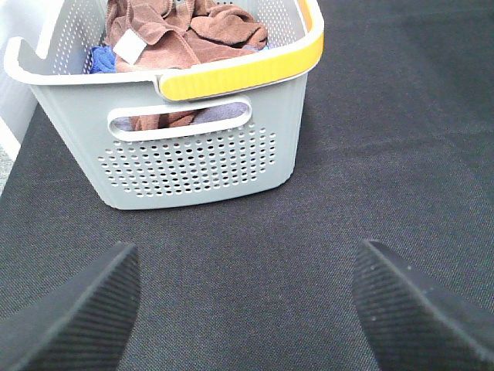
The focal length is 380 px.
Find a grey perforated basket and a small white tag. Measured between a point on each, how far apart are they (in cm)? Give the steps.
Grey perforated basket: at (201, 162), depth ~ 38.1 cm
Small white tag: at (132, 48), depth ~ 44.4 cm
Difference across the image ~ 15.9 cm
Depth difference = 44.4 - 38.1 = 6.3 cm
Straight-line distance = sqrt(difference across the image**2 + depth difference**2) = sqrt(15.9**2 + 6.3**2) = 17.1 cm
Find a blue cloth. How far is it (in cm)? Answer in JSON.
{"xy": [99, 58], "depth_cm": 49.7}
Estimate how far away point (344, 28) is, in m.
0.67
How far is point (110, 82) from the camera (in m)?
0.28
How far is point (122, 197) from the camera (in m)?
0.41
